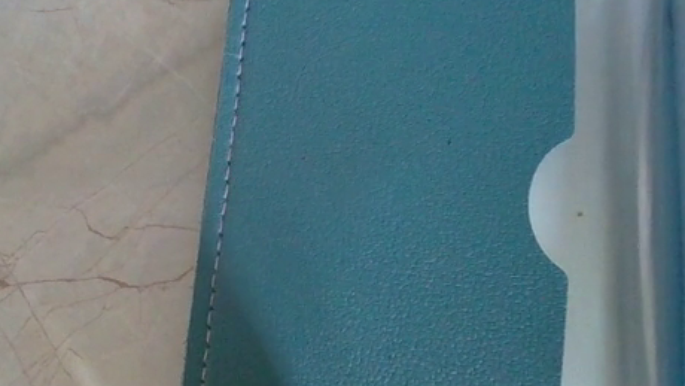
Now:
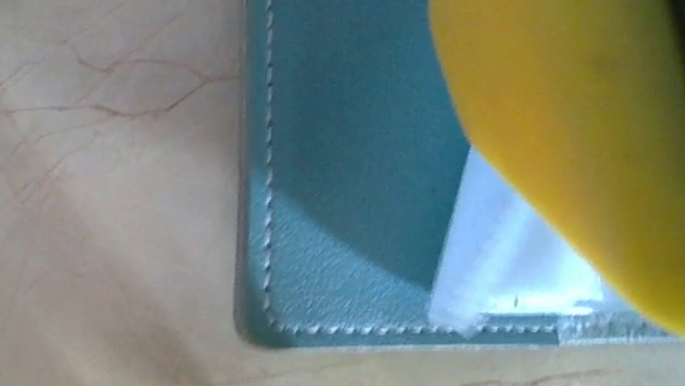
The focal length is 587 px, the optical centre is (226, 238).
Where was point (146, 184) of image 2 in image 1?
[153, 362]
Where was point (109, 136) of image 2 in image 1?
[116, 310]
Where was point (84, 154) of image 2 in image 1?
[91, 329]
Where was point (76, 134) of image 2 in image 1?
[84, 308]
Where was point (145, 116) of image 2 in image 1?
[153, 288]
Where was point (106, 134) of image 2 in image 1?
[113, 308]
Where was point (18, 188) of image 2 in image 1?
[27, 366]
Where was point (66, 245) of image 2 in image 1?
out of view
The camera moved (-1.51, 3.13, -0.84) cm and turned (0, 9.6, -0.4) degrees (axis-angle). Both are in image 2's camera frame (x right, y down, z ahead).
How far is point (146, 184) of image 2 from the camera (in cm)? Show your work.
Match in image 1: (153, 362)
Lens distortion: small
With the camera's turn undone = (153, 362) rotated by (0, -9.6, 0.4) degrees = (49, 366)
Shift in y = 366 - 184 = 182 px
Pixels from centre = 366 - 238 = 128 px
Depth = (focal length * move down - pixels from centre * move ahead) / shift = (587 * 3.13 - 128 * (-0.84)) / 182 = (1837.31 - (-107.52)) / 182 = 1944.83 / 182 = 10.7 cm
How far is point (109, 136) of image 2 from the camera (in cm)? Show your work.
Match in image 1: (116, 310)
Lens distortion: small
With the camera's turn undone = (116, 310) rotated by (0, -9.6, 0.4) degrees = (9, 312)
Shift in y = 312 - 136 = 176 px
Pixels from centre = 312 - 238 = 74 px
Depth = (focal length * move down - pixels from centre * move ahead) / shift = (587 * 3.13 - 74 * (-0.84)) / 176 = (1837.31 - (-62.16)) / 176 = 1899.47 / 176 = 10.8 cm
